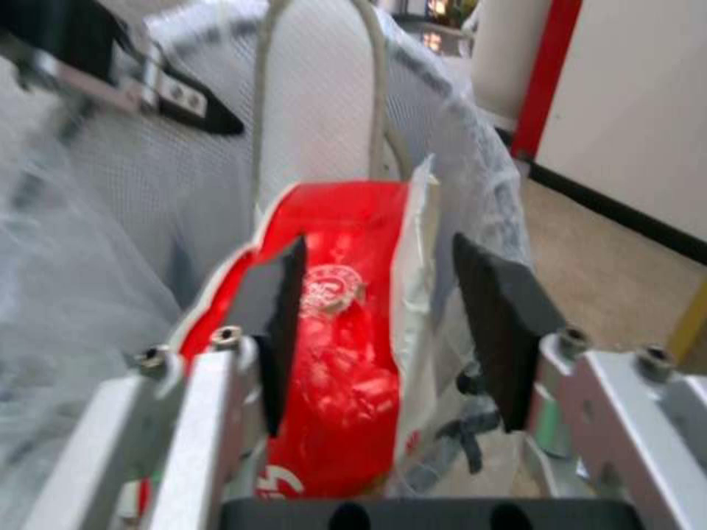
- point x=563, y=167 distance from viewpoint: 4 feet
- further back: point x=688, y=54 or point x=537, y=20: Point x=537, y=20
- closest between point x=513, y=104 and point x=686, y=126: Point x=686, y=126
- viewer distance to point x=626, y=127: 3 feet
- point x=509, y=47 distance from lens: 5 feet
